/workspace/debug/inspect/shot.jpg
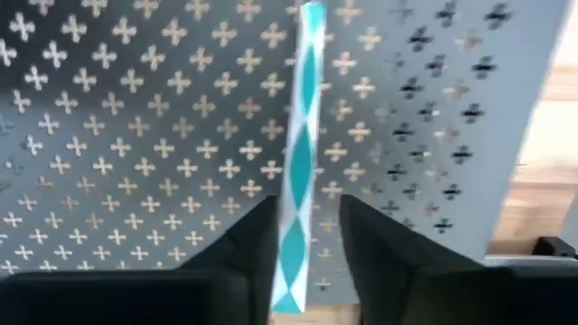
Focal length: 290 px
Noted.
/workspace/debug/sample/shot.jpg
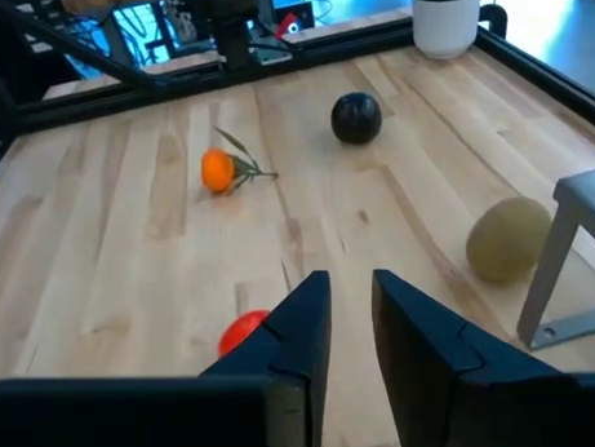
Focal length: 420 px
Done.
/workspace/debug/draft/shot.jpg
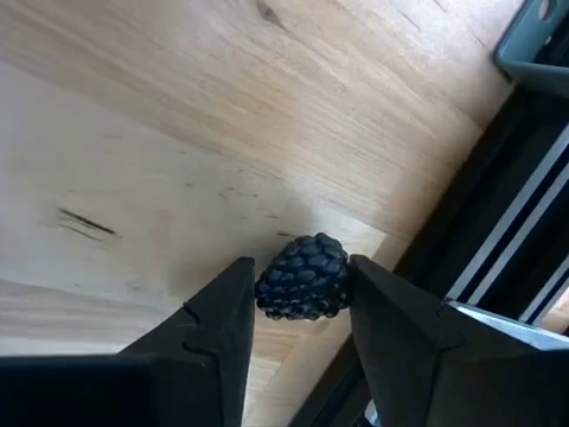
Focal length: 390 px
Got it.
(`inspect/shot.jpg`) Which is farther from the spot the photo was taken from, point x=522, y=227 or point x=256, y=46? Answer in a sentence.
That would be point x=522, y=227.
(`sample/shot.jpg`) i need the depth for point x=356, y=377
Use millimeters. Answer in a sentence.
That's 282 mm.
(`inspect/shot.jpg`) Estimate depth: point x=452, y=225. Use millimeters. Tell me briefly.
Around 248 mm.
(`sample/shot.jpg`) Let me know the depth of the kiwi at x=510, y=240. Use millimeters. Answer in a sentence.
The kiwi at x=510, y=240 sits about 292 mm away.
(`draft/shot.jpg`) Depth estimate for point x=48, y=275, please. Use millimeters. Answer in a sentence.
Its depth is about 85 mm.
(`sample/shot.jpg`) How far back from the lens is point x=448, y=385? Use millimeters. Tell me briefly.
Somewhere near 61 mm.
